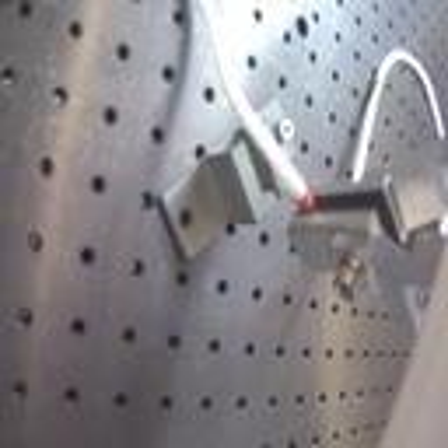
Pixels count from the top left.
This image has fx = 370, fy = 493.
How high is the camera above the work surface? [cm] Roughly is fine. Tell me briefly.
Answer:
The lens's height over the work surface is 16cm.
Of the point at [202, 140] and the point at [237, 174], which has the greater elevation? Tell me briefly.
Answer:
The one that's higher is the point at [237, 174].
